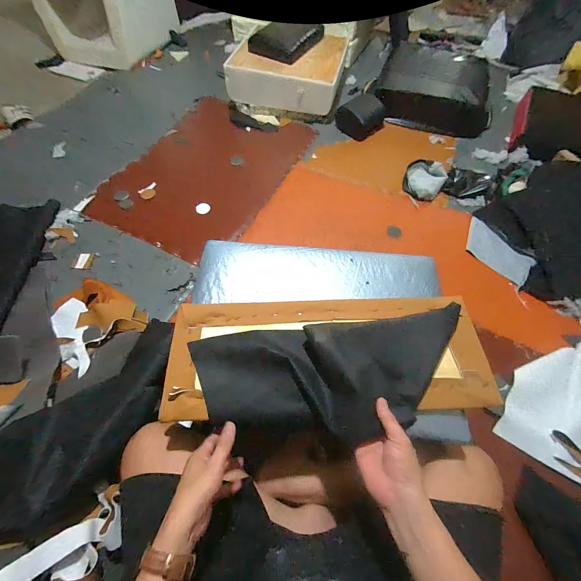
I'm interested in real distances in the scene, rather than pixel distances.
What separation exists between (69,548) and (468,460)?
2.401ft

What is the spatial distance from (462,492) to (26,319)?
118.3 cm

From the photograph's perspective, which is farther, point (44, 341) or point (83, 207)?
point (83, 207)

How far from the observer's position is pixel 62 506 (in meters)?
0.476

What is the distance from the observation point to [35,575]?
0.418m

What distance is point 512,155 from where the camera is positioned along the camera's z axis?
1.196 meters

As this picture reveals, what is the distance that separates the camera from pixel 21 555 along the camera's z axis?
1.381 ft

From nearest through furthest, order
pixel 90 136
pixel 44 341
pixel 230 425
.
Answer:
pixel 230 425 → pixel 44 341 → pixel 90 136

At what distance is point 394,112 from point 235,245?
48.07 inches

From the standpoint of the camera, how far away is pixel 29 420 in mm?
510

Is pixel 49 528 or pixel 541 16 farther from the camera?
pixel 541 16

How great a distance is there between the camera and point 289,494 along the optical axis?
545 mm

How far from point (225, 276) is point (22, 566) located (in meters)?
0.570

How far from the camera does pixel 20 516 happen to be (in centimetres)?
44.2

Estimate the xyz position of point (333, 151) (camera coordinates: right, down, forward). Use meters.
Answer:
(0.206, -0.657, 1.262)

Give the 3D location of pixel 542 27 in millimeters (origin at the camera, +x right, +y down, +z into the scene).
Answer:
(1484, -1551, 1568)

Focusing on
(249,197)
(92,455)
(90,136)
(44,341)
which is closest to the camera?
(92,455)

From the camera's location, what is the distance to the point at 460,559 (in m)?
0.307

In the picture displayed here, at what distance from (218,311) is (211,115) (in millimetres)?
1262

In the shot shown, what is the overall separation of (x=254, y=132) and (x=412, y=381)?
4.438 feet

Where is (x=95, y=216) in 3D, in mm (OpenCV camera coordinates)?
(-778, -295, 1063)

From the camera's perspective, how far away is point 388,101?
130.6cm

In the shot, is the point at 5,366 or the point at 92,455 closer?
the point at 92,455
